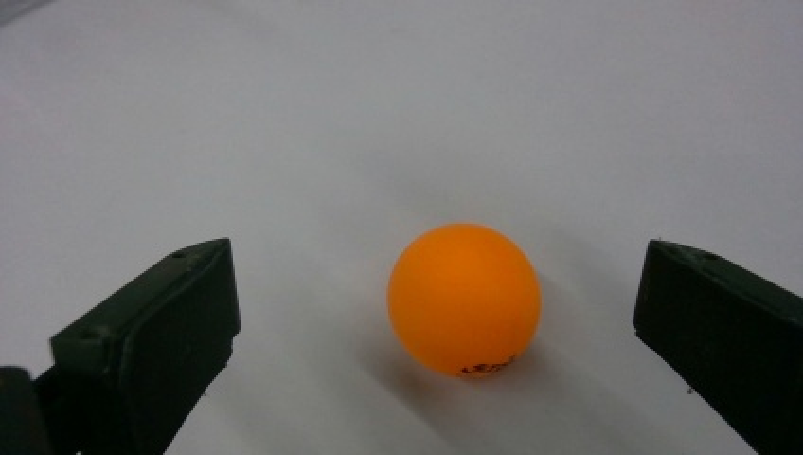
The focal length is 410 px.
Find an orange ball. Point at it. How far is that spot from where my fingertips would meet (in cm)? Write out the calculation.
Where the fingertips would meet: pixel (433, 251), depth ≈ 11.2 cm
Orange ball: pixel (464, 289), depth ≈ 9.2 cm
Ahead = object depth − fingertip depth = 9.2 − 11.2 = -2.0 cm
Right of the fingertips ≈ 0.6 cm
Down from the fingertips ≈ 0.7 cm
Distance = √(ahead² + right² + down²) = √((-2.0)² + 0.6² + 0.7²) = 2.2 cm
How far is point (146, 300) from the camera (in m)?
0.062
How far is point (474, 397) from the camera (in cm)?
11.6
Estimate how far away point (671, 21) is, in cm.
18.9
